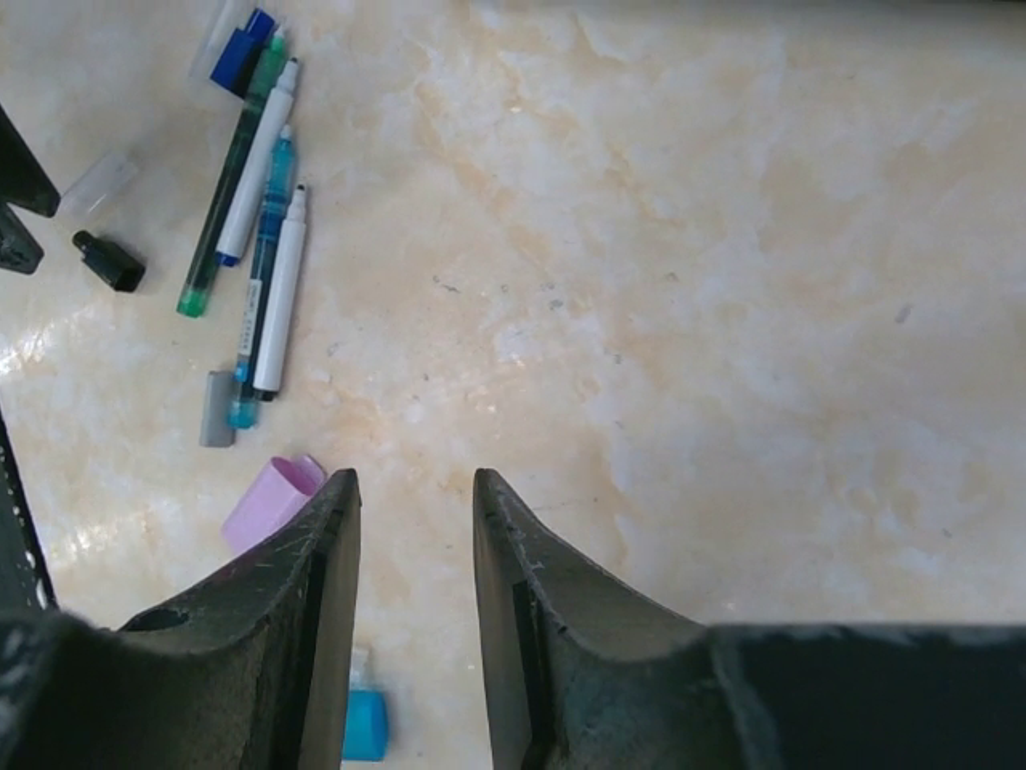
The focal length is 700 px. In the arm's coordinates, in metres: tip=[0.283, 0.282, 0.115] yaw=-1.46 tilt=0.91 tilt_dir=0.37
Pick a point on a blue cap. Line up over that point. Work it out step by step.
Blue cap: at (367, 717)
Spot straight below the gripper: (514, 448)
Offset right in the image: about -0.053 m
Offset up in the image: about -0.102 m
Image right, in the arm's axes = (cos(yaw), sin(yaw)) = (cos(-1.46), sin(-1.46)) = (0.111, -0.994)
Image up, in the arm's axes = (-sin(yaw), cos(yaw)) = (0.994, 0.111)
Move = offset right * image right + offset up * image up = -0.053 * (0.111, -0.994) + (-0.102) * (0.994, 0.111) = (-0.107, 0.041) m
Goal = tip + move = (0.283, 0.282) + (-0.107, 0.041) = (0.176, 0.323) m
Distance to move = sqrt((-0.107)^2 + 0.041^2) = 0.115 m
Already lined up (within 0.02 m)? 0.115 >= 0.02, so no
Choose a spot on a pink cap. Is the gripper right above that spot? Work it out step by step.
Pink cap: at (287, 482)
Spot straight below the gripper: (514, 448)
Offset right in the image: about -0.082 m
Offset up in the image: about -0.014 m
Image right, in the arm's axes = (cos(yaw), sin(yaw)) = (cos(-1.46), sin(-1.46)) = (0.111, -0.994)
Image up, in the arm's axes = (-sin(yaw), cos(yaw)) = (0.994, 0.111)
Move = offset right * image right + offset up * image up = -0.082 * (0.111, -0.994) + (-0.014) * (0.994, 0.111) = (-0.023, 0.080) m
Goal = tip + move = (0.283, 0.282) + (-0.023, 0.080) = (0.260, 0.362) m
Distance to move = sqrt((-0.023)^2 + 0.080^2) = 0.083 m
Lined up (within 0.02 m)? 0.083 >= 0.02, so no
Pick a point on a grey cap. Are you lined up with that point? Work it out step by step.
Grey cap: at (217, 432)
Spot straight below the gripper: (514, 448)
Offset right in the image: about -0.120 m
Offset up in the image: about 0.002 m
Image right, in the arm's axes = (cos(yaw), sin(yaw)) = (cos(-1.46), sin(-1.46)) = (0.111, -0.994)
Image up, in the arm's axes = (-sin(yaw), cos(yaw)) = (0.994, 0.111)
Move = offset right * image right + offset up * image up = -0.120 * (0.111, -0.994) + 0.002 * (0.994, 0.111) = (-0.011, 0.120) m
Goal = tip + move = (0.283, 0.282) + (-0.011, 0.120) = (0.272, 0.402) m
Distance to move = sqrt((-0.011)^2 + 0.120^2) = 0.121 m
Lined up (within 0.02 m)? 0.121 >= 0.02, so no
